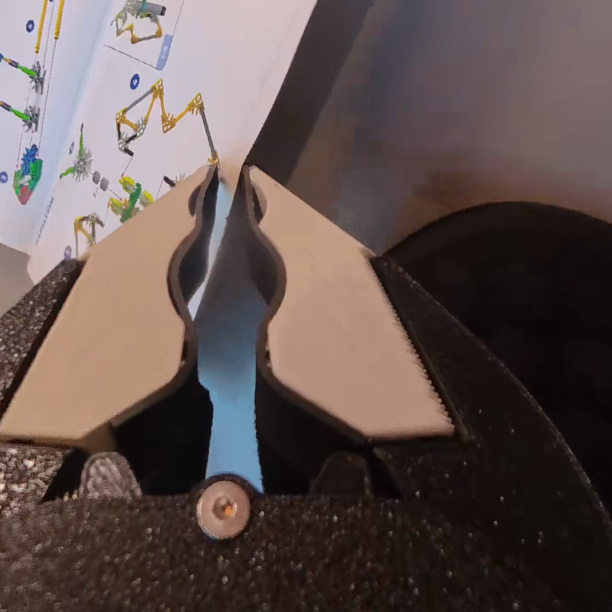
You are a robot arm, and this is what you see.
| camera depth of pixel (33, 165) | 0.228 m. |
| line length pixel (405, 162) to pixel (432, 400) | 0.100 m. |
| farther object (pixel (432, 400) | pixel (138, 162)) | Pixel (138, 162). |
